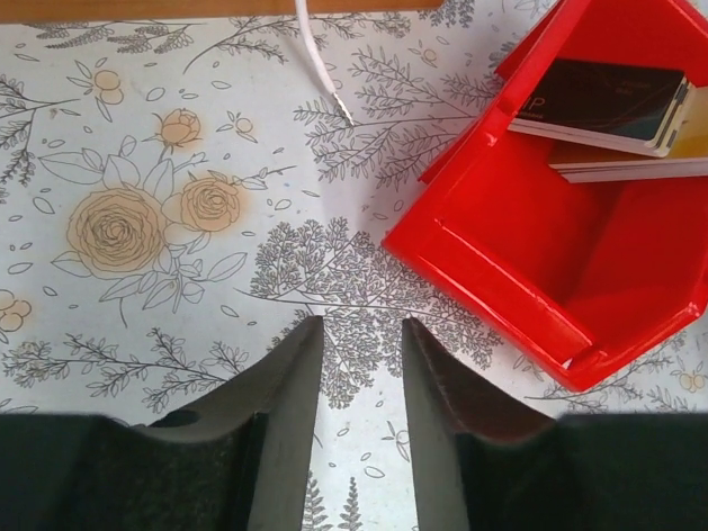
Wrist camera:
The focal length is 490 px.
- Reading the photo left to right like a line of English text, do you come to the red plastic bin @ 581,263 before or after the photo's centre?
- After
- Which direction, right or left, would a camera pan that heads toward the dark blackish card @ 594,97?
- Right
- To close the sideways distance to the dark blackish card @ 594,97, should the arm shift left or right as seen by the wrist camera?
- Right
